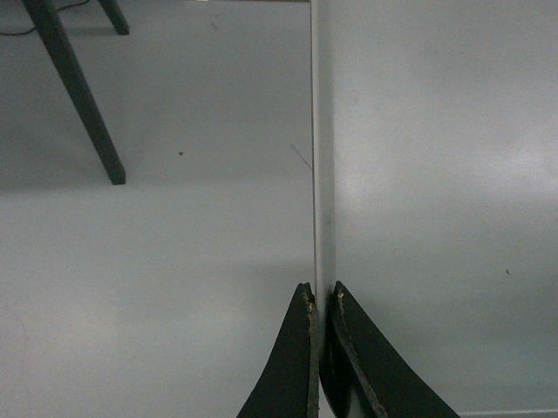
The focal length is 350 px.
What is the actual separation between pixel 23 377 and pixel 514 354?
1030mm

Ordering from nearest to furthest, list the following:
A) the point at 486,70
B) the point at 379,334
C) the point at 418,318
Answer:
the point at 379,334, the point at 418,318, the point at 486,70

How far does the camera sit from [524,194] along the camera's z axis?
0.120m

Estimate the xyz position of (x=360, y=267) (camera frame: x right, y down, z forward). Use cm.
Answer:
(2.3, 1.6, 11.2)

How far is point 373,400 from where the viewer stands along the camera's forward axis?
0.064m

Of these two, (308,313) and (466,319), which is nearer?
(308,313)

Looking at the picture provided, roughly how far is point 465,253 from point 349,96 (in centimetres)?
6.4

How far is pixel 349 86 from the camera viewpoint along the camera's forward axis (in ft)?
0.401

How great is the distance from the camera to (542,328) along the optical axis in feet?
0.372

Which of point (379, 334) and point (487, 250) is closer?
point (379, 334)

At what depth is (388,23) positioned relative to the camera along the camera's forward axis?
12.6 centimetres

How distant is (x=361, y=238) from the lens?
4.48 inches

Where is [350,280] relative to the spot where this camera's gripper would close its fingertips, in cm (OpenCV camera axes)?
(1.1, -0.2, 1.2)

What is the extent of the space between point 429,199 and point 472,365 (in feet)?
0.176

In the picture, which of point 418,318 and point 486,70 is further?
point 486,70

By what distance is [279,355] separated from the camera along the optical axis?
7.1 cm

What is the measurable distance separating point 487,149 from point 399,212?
4.1 cm

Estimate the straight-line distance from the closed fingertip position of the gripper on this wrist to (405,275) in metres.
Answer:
0.028

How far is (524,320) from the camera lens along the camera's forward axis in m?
0.111

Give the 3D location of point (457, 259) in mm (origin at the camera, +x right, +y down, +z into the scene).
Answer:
(53, 13, 109)

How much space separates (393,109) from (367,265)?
0.173ft

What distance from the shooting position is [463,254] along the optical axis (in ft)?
0.360

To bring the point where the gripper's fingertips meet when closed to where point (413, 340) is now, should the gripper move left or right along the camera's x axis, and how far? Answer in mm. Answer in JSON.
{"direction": "right", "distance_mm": 30}

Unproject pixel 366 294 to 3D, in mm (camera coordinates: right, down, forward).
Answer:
(25, 24, 109)

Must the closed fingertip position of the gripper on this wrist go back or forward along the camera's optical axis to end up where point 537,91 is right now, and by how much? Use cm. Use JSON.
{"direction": "forward", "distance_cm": 2.7}

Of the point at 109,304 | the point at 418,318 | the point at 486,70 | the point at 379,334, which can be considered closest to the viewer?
the point at 379,334

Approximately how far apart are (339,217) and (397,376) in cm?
6.2
